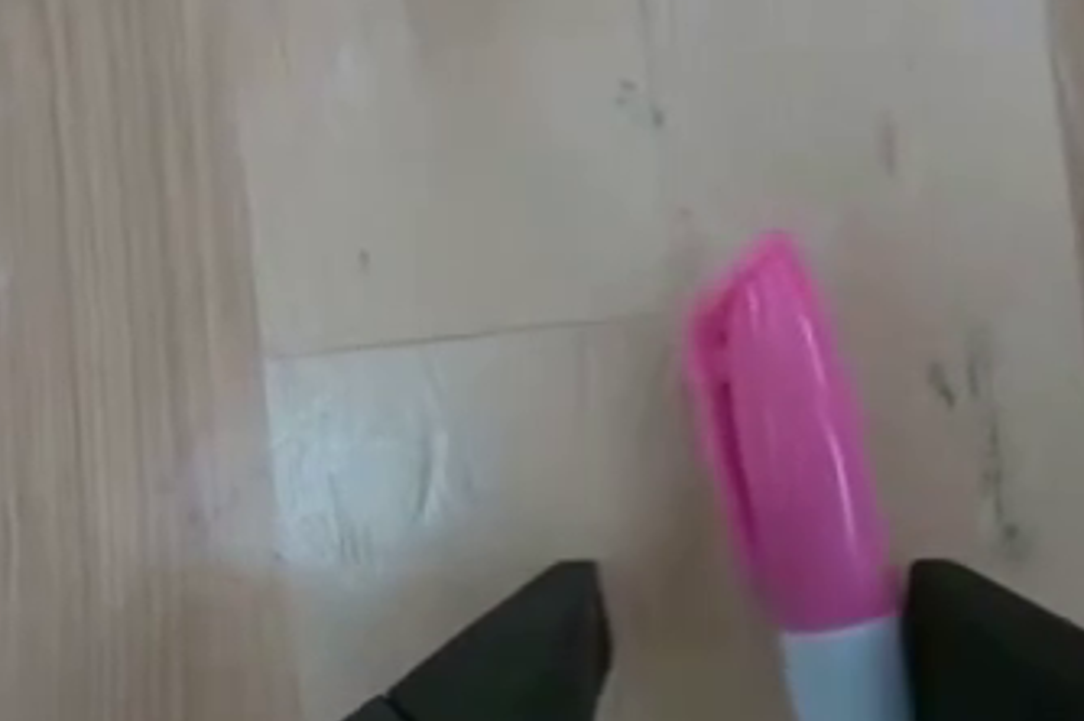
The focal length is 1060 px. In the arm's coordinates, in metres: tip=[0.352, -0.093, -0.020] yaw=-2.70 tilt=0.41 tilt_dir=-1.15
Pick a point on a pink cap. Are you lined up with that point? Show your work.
Pink cap: pixel (774, 407)
Where the gripper would land: (759, 615)
Gap right in the image ≈ 0.000 m
Gap up in the image ≈ 0.020 m
Image right, in the arm's axes = (cos(yaw), sin(yaw)) = (cos(-2.70), sin(-2.70)) = (-0.904, -0.427)
Image up, in the arm's axes = (-sin(yaw), cos(yaw)) = (0.427, -0.904)
Move = gap right × image right + gap up × image up = 0.000 × (-0.904, -0.427) + 0.020 × (0.427, -0.904) = (0.009, -0.018) m
Target = tip + move = (0.352, -0.093) + (0.009, -0.018) = (0.361, -0.111) m
Length of the move = √(0.009² + (-0.018)²) = 0.02012 m
Lined up (within 0.02 m)? 0.02012 ≥ 0.02, so no
